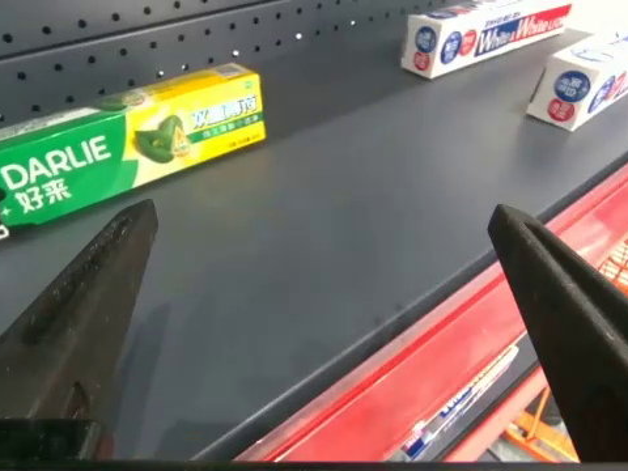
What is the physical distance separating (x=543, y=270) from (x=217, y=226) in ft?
0.52

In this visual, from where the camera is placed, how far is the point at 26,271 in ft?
0.63

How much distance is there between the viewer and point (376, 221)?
9.19 inches

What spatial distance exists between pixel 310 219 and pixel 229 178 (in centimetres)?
5.9

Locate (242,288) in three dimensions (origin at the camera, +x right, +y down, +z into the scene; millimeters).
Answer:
(-32, 24, 192)

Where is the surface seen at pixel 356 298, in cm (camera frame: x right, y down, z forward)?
(1.8, 2.8, 19.2)

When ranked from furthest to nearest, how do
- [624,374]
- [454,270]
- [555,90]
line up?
[555,90]
[454,270]
[624,374]

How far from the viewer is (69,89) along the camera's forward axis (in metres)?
0.30

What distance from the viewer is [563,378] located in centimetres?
9.4

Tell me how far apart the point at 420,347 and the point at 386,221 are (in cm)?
7.8

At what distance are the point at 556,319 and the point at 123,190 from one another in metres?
0.22

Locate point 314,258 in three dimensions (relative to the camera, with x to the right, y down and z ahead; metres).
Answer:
(0.000, 0.011, 0.210)

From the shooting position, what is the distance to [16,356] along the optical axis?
2.81 inches

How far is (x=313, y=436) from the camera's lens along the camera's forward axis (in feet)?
0.51

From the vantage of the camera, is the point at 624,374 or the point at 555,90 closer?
the point at 624,374

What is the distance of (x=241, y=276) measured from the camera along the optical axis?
0.648 ft

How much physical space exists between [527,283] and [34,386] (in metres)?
0.11

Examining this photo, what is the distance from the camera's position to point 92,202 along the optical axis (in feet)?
0.76

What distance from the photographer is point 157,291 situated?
0.614 ft

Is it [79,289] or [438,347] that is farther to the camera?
[438,347]

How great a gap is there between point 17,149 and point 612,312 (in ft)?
0.77

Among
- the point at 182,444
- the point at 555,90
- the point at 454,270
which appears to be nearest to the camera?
the point at 182,444

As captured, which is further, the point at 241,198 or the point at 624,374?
the point at 241,198
